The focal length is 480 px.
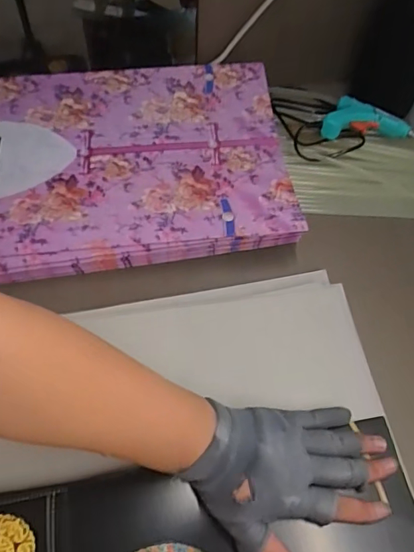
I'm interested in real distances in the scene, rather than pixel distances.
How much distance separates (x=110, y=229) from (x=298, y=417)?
264 mm

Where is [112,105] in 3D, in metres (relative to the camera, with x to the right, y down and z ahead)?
(-0.122, -0.221, 0.609)

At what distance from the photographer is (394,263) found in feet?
2.079

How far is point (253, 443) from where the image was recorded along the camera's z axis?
0.391m

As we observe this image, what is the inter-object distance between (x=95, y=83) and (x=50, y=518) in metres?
0.503

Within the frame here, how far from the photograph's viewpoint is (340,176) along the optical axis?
0.608 m

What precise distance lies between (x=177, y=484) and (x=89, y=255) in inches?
9.19

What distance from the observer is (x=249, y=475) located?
38.1 cm

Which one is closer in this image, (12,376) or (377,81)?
(12,376)

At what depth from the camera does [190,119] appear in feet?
1.955

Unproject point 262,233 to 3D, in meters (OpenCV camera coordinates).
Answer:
(0.058, -0.045, 0.502)

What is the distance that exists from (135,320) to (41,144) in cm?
26.5

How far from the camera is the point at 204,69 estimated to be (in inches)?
25.04

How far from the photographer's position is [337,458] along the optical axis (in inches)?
16.42

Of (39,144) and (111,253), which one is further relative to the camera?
(39,144)

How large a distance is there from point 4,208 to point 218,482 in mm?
364

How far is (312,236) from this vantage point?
2.001ft

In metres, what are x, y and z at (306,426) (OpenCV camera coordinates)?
(0.086, 0.129, 0.424)

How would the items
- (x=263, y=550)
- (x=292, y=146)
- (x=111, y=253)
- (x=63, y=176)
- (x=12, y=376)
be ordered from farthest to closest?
(x=292, y=146)
(x=63, y=176)
(x=111, y=253)
(x=263, y=550)
(x=12, y=376)

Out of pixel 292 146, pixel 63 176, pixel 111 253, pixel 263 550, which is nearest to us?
pixel 263 550

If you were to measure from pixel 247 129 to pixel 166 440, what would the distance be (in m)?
0.394

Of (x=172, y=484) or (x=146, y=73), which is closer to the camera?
(x=172, y=484)

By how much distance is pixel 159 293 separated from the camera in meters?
0.511
